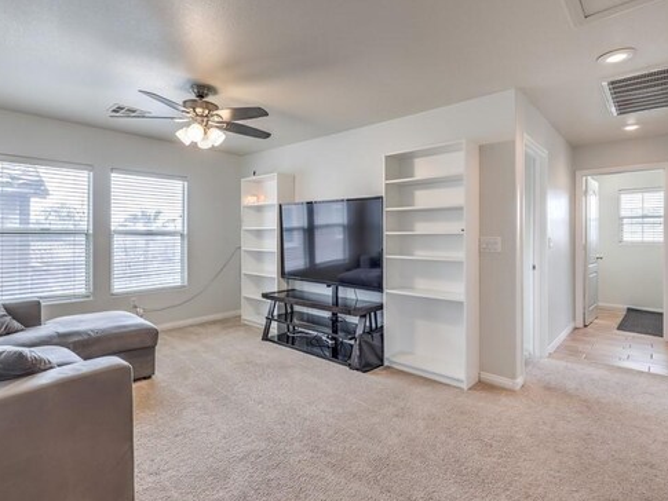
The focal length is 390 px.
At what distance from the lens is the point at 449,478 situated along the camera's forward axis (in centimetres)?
199

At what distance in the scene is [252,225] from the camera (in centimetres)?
551

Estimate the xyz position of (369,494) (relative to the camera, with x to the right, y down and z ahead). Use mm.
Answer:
(176, 1183, 1885)

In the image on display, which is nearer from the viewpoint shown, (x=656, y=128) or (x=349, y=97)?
(x=349, y=97)

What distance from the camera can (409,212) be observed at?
372cm

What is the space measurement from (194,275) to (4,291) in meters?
2.00

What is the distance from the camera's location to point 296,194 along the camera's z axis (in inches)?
199

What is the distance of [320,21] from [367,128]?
82.4 inches

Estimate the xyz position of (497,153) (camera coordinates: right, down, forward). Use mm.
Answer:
(1362, -807, 3158)

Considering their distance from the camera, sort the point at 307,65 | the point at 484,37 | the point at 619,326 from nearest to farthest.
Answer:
the point at 484,37 → the point at 307,65 → the point at 619,326

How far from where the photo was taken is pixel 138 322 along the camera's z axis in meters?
3.42

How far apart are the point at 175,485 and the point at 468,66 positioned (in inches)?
123

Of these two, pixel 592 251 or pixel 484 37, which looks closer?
pixel 484 37

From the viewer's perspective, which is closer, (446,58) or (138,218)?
(446,58)

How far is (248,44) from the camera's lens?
2443 mm

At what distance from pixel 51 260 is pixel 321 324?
298 centimetres

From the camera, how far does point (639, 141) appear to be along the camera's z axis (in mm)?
4535

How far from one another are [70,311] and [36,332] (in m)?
1.42

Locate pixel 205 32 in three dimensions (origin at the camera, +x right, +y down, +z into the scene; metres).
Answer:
(-0.75, -1.29, 2.30)

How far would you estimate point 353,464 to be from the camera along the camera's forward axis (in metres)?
2.13

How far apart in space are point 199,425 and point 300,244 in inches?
93.8

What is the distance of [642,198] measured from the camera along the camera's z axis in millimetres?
6128

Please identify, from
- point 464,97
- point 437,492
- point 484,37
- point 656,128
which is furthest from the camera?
point 656,128
